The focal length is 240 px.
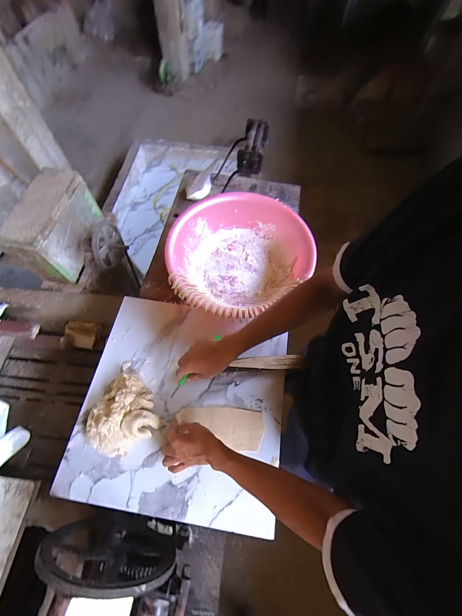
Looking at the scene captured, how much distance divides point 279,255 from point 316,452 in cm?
55.3

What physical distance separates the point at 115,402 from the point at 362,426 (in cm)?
50.0

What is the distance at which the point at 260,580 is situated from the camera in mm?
1183

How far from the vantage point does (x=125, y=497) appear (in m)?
0.529

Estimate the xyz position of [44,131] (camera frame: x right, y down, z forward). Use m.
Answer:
(-1.055, -0.997, 1.360)

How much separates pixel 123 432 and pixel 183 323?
30.3 cm

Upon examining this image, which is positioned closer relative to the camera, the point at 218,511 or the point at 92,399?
the point at 218,511

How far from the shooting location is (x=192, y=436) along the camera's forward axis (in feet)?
1.667

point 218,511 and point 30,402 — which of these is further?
point 30,402

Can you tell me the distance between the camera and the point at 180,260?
705mm

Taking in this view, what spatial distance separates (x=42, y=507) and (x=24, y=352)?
0.604 m

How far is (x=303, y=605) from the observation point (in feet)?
3.790

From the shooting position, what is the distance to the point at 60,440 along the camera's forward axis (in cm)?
90.9

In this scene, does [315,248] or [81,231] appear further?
[81,231]

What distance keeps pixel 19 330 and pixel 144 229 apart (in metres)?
1.277

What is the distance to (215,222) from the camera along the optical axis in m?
0.798

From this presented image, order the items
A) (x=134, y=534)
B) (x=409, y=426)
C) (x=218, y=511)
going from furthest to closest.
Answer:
1. (x=134, y=534)
2. (x=218, y=511)
3. (x=409, y=426)

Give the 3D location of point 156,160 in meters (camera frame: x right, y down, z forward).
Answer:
(-0.655, -1.296, 2.123)

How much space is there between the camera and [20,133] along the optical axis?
126.7 centimetres

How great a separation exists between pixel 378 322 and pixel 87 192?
1.083m

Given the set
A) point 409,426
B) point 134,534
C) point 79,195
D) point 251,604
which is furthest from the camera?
point 251,604

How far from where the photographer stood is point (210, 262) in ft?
2.575

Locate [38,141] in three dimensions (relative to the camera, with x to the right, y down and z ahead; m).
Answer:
(-1.076, -0.930, 1.345)
